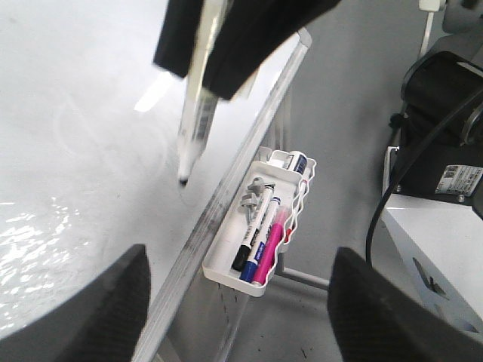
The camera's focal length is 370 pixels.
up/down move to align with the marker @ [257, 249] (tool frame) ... 20.2 centimetres down
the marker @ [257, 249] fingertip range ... 38.0 centimetres
